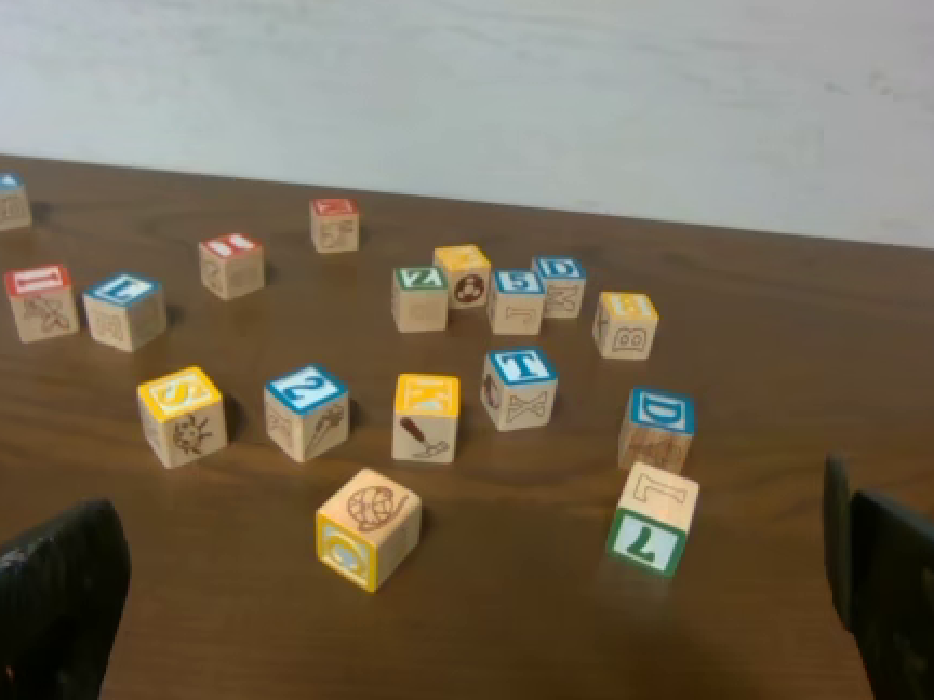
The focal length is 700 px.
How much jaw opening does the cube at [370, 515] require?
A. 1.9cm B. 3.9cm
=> B. 3.9cm
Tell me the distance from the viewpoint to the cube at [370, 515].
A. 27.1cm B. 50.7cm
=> A. 27.1cm
